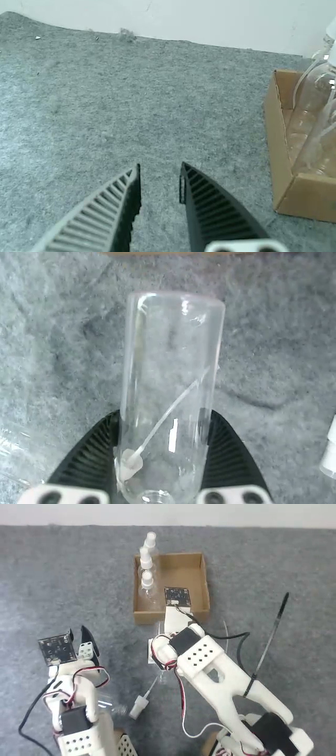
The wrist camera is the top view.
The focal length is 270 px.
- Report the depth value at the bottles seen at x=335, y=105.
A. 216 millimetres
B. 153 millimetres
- A.
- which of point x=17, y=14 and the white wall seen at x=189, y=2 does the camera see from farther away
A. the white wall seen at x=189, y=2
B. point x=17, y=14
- B.
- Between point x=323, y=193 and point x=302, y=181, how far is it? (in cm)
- 2.0 centimetres
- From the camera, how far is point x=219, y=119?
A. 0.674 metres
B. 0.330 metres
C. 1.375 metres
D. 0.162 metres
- B.
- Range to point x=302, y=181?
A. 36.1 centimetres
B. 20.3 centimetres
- B.
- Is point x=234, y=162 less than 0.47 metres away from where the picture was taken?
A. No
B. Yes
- B.
